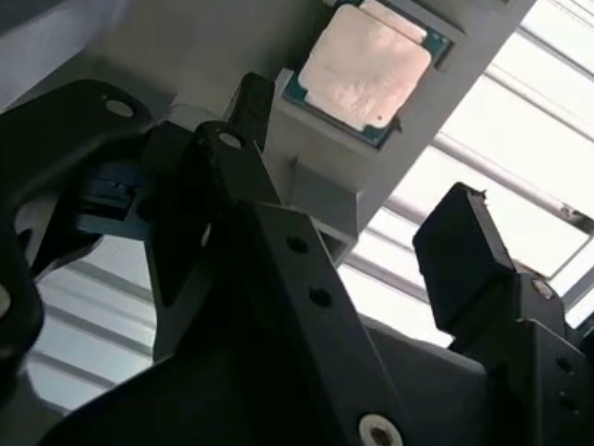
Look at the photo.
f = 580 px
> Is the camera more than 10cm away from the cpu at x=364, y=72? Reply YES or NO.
YES
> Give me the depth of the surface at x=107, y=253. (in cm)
31.0cm
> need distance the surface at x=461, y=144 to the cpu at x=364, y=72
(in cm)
6.6cm
